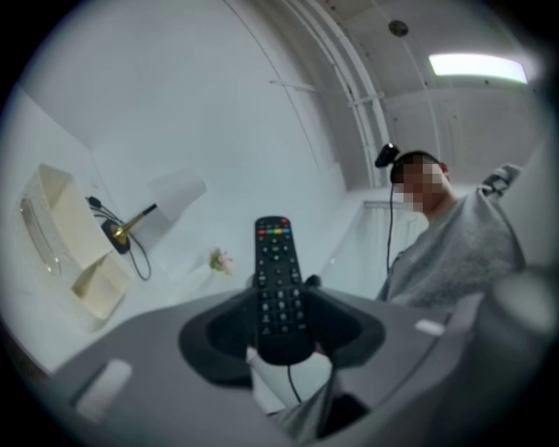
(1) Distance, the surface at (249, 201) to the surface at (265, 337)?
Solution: Approximately 73.6 cm
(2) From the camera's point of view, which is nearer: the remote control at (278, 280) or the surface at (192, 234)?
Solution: The remote control at (278, 280)
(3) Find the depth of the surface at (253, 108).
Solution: Approximately 70.8 cm
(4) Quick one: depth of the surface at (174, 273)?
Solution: Approximately 51.5 cm
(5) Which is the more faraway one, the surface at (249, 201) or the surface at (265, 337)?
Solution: The surface at (249, 201)
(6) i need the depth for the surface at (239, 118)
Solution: Approximately 66.1 cm
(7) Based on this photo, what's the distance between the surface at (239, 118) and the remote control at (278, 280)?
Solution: Approximately 93.1 cm
